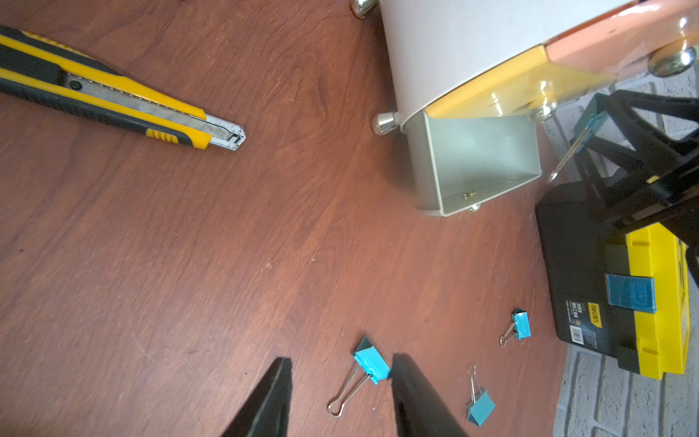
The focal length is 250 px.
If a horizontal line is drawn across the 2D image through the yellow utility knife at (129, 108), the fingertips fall below it.
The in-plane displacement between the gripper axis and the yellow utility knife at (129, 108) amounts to 14.3 centimetres to the left and 7.9 centimetres up.
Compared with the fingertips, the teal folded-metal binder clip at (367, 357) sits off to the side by 2.5 centimetres to the right.
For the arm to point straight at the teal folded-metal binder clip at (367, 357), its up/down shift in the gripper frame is 16.1 centimetres down.
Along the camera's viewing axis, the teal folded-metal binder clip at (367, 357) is 27.4 centimetres out.
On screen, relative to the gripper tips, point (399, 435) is lower.
